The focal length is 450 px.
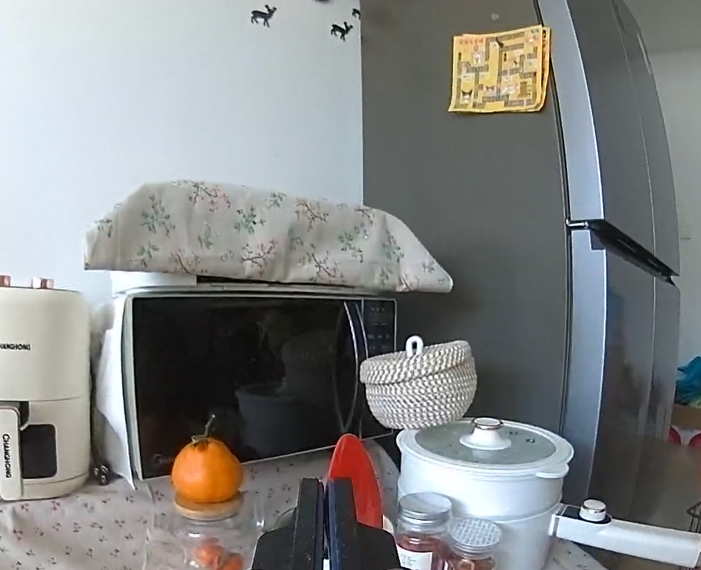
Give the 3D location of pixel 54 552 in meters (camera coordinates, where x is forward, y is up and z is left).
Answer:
(0.428, -0.338, 0.401)

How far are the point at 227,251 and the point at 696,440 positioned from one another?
9.189ft

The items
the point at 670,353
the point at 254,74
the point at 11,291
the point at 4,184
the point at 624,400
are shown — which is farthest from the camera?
the point at 670,353

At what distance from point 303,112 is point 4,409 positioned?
947mm

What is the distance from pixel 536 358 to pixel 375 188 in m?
0.587

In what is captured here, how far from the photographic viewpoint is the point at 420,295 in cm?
96.7

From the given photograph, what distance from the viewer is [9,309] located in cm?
46.1

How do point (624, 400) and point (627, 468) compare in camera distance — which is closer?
point (624, 400)

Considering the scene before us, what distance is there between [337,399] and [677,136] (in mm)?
3281

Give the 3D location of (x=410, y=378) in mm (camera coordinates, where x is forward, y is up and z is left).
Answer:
(582, -122, -79)

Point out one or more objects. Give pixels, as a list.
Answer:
- red spatula (353,476)

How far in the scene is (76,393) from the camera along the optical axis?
0.532m

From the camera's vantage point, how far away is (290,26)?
108.6 centimetres

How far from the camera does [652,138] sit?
1034 millimetres

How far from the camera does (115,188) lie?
0.799 metres

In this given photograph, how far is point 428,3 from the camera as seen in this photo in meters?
0.996

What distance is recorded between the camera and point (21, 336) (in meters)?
0.467

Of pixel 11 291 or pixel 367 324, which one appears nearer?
pixel 11 291
